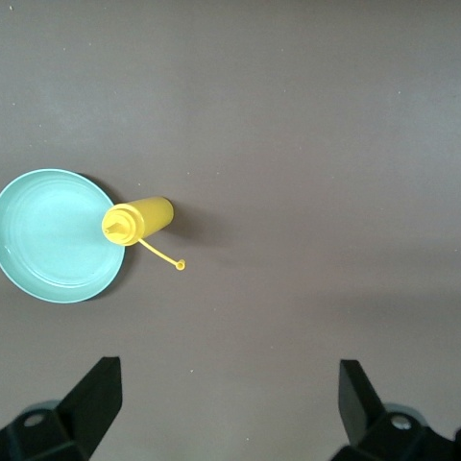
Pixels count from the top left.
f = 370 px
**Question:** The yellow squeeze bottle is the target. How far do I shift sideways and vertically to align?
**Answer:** Left by 5 inches, up by 2 inches

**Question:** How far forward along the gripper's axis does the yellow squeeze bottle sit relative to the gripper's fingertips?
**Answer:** 10 inches

